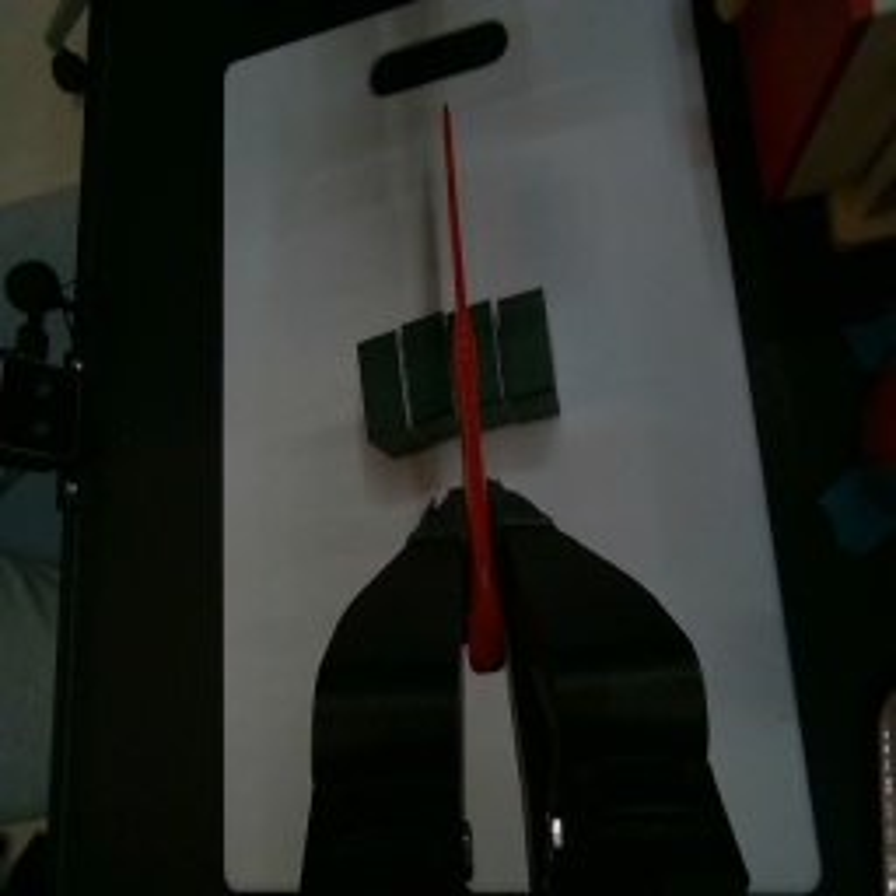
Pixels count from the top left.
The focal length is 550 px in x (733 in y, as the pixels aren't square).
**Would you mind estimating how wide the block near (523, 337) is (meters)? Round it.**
0.02 m

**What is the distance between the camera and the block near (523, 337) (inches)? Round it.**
9 in

